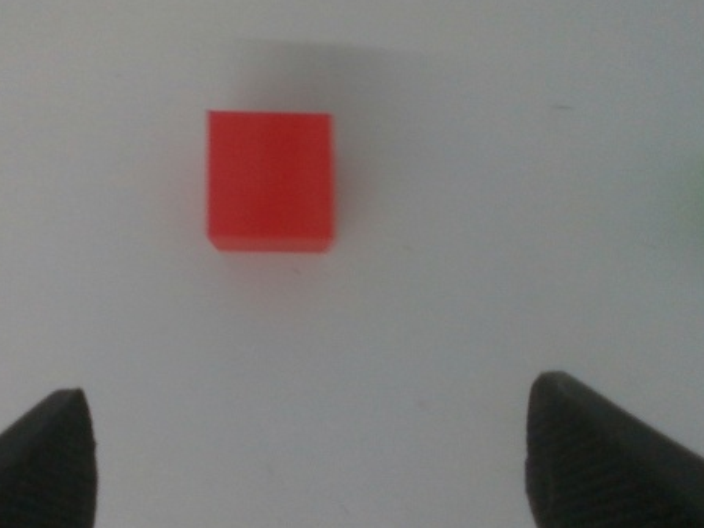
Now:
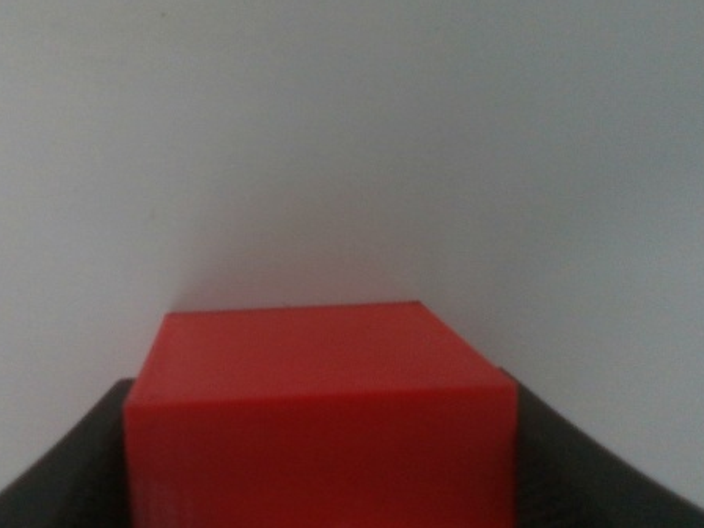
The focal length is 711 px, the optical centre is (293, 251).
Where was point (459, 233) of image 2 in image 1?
[341, 136]
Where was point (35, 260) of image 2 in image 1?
[162, 133]
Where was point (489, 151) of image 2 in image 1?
[354, 103]
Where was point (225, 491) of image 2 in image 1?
[227, 157]
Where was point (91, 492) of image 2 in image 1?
on the gripper
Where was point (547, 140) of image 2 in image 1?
[380, 99]
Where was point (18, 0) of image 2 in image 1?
[165, 36]
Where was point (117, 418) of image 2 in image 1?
on the gripper
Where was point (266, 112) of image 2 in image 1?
[259, 81]
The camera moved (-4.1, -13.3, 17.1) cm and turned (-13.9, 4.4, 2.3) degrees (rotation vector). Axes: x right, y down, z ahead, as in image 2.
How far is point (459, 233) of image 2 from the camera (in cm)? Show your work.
In image 1: (341, 136)
Lens distortion: small
Corrected for the turn = (341, 136) rotated by (13.9, -4.4, -2.3) degrees = (279, -53)
Disparity in y = -53 - 233 = -286 px
Pixels from centre = -53 - 251 = -304 px
Depth = (focal length × move down - pixels from centre × move ahead) / disparity = (711 × (-13.3) - (-304) × 17.1) / (-286) = (-9456.3 - (-5198.4)) / (-286) = -4257.9 / (-286) = 14.9 cm
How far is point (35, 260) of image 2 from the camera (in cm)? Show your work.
In image 1: (162, 133)
Lens distortion: small
Corrected for the turn = (162, 133) rotated by (13.9, -4.4, -2.3) degrees = (84, -52)
Disparity in y = -52 - 260 = -312 px
Pixels from centre = -52 - 251 = -303 px
Depth = (focal length × move down - pixels from centre × move ahead) / disparity = (711 × (-13.3) - (-303) × 17.1) / (-312) = (-9456.3 - (-5181.3)) / (-312) = -4275 / (-312) = 13.7 cm
